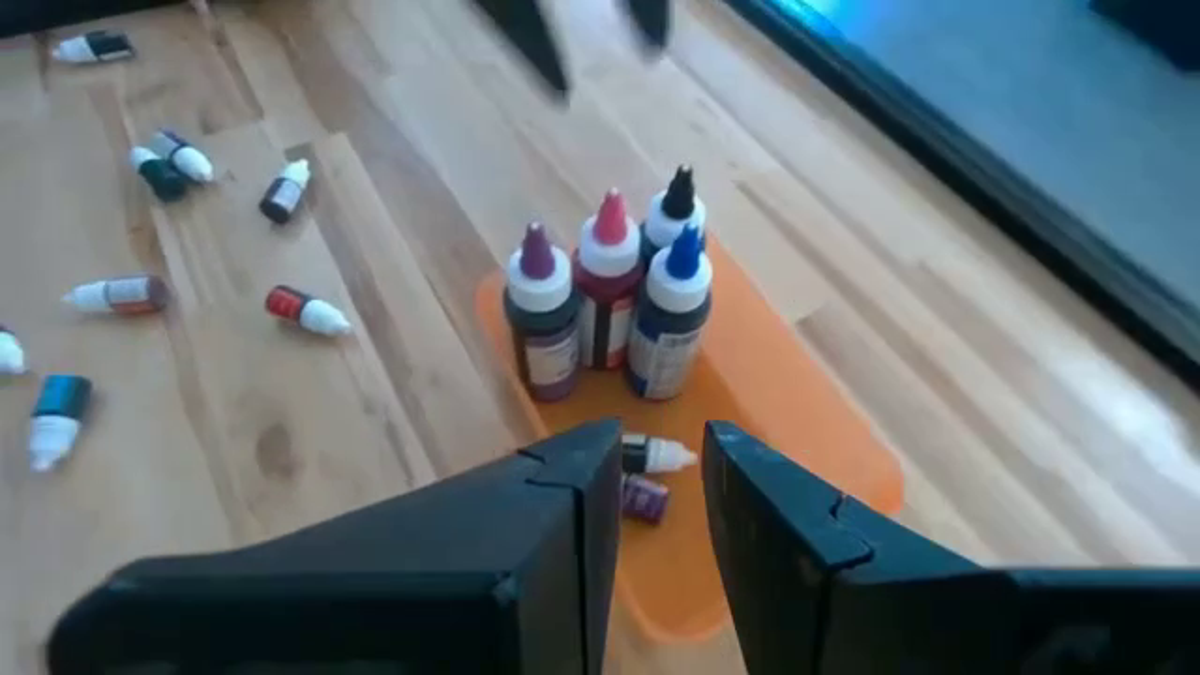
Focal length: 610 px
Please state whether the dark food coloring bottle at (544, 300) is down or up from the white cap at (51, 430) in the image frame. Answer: up
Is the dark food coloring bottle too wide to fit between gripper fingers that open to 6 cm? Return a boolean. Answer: false
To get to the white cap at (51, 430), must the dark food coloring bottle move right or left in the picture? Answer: left
